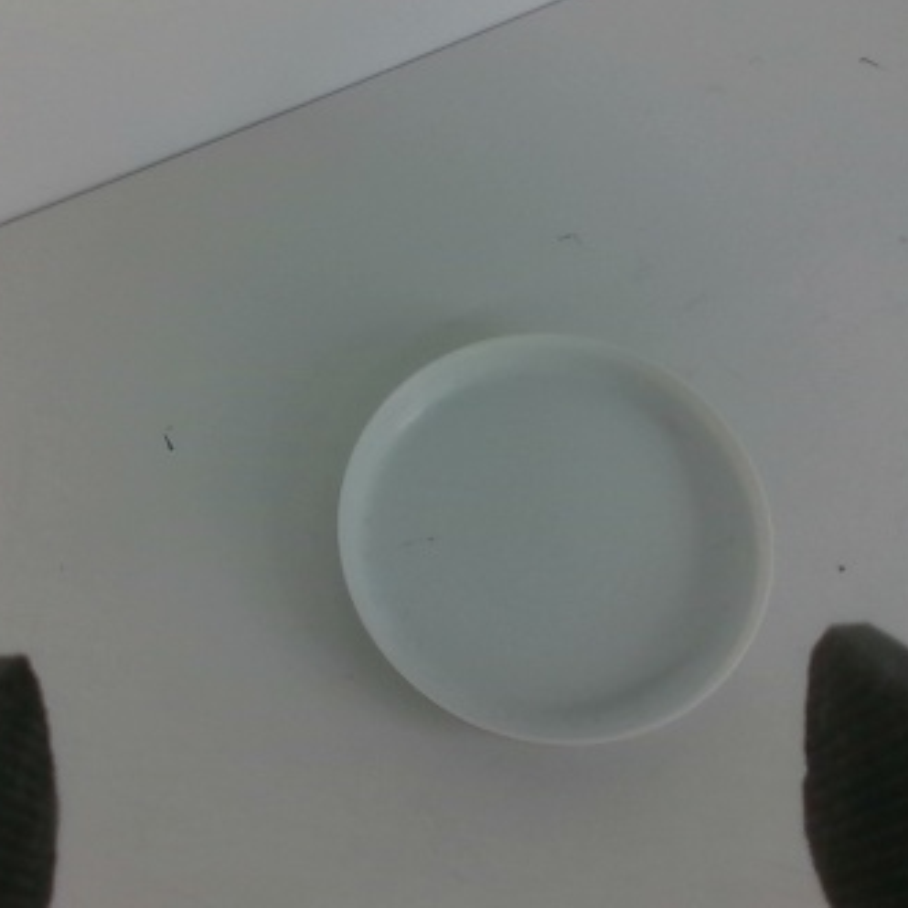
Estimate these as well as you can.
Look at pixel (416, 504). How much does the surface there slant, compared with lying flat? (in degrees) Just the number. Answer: 1
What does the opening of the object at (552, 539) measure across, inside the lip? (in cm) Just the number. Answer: 18
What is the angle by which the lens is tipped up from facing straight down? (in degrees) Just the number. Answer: 28
